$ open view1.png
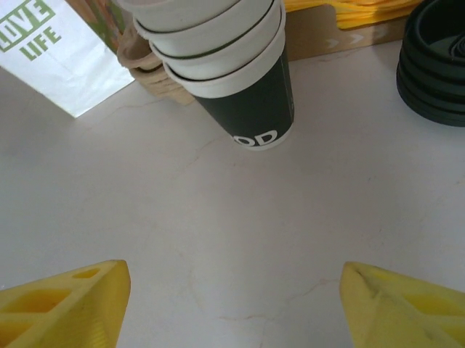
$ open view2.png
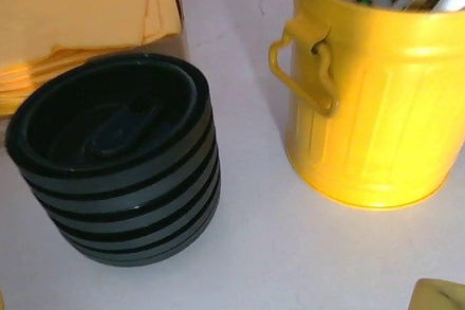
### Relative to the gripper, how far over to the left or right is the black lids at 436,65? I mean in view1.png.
Right by 12.4 centimetres

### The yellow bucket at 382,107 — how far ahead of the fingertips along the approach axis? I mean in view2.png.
8.6 centimetres

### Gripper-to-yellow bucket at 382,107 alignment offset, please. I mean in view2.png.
Right by 7.0 centimetres, up by 1.3 centimetres

